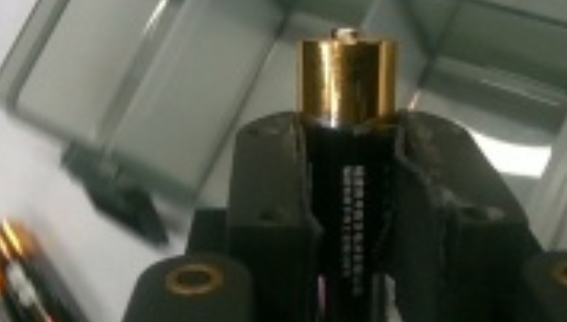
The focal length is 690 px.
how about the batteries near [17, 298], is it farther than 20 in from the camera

no

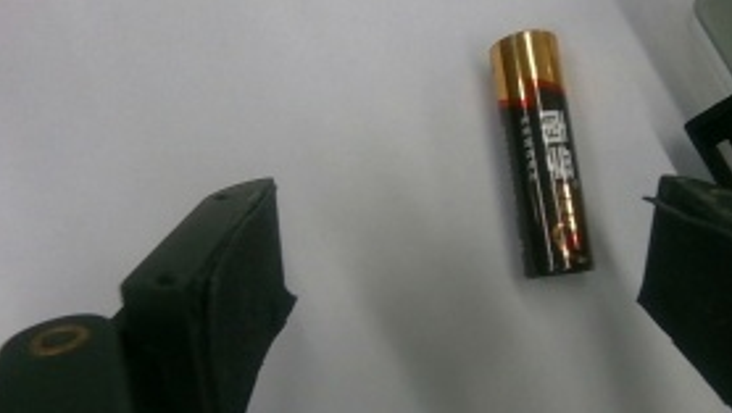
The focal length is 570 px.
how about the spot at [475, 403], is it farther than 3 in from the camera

yes

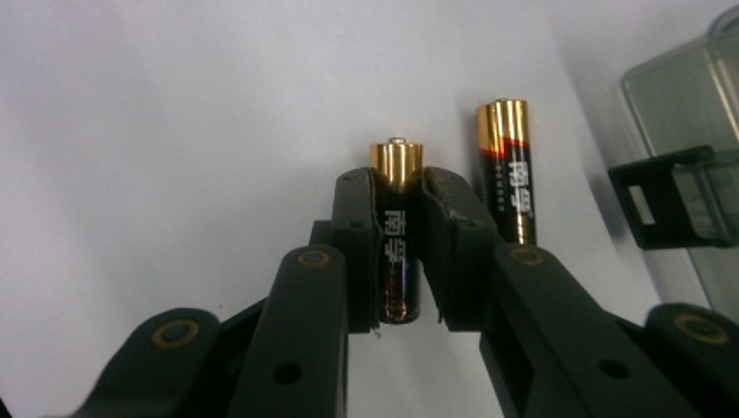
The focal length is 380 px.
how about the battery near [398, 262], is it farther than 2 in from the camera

yes

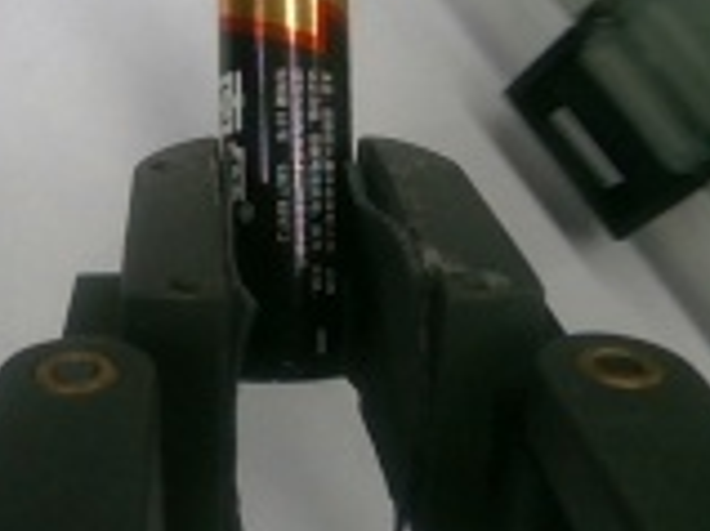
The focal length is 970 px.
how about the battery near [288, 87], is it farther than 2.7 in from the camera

yes

